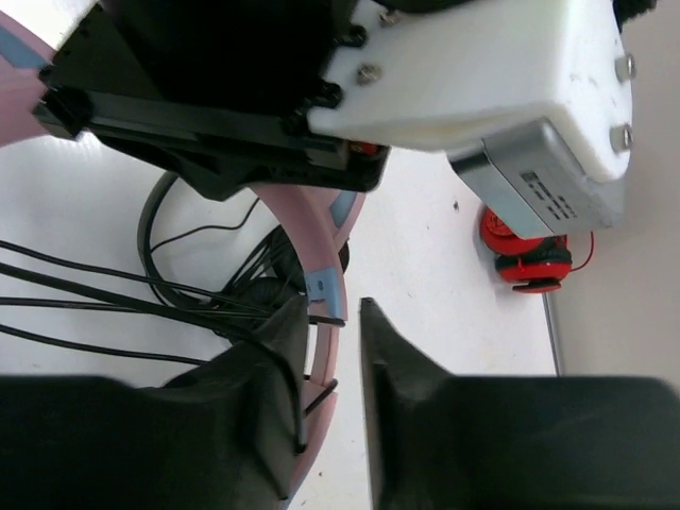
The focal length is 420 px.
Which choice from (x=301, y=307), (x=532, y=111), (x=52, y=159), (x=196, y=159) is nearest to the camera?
(x=532, y=111)

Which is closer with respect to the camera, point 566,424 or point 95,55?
point 566,424

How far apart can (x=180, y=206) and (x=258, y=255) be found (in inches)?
3.04

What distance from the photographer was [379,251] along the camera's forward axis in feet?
1.482

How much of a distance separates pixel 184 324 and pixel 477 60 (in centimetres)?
31.6

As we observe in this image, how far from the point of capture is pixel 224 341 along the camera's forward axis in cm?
35.7

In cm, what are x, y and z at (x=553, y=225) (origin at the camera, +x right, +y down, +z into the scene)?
(4.9, -0.6, 9.9)

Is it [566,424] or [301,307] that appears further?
[301,307]

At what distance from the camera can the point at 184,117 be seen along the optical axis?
0.341ft

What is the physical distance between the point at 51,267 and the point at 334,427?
0.948 ft

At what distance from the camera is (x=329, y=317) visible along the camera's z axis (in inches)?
7.00

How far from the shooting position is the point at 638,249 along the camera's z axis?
548 mm

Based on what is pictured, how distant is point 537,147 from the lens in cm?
7.8

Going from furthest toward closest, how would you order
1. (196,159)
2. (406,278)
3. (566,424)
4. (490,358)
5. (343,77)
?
(490,358) → (406,278) → (196,159) → (343,77) → (566,424)

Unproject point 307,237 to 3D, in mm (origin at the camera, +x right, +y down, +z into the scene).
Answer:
(-18, -6, 180)

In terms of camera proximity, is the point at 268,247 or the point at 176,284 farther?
the point at 268,247

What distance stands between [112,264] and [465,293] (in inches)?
15.73

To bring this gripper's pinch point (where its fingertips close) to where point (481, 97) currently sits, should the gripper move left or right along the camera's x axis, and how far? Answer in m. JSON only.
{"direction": "right", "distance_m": 0.031}

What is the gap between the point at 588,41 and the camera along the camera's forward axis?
0.076 m

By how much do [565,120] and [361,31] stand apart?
0.174ft

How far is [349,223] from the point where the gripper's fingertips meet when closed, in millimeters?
50

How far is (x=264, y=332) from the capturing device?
4.15 inches

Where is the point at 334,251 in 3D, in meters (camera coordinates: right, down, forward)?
(-0.007, 0.000, 0.180)

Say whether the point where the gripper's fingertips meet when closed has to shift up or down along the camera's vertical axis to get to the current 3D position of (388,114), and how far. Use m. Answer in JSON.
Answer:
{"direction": "up", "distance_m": 0.048}

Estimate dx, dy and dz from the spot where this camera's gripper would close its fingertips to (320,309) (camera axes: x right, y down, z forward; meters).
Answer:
(-0.007, 0.006, 0.031)

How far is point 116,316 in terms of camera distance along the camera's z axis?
308 millimetres

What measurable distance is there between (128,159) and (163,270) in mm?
87
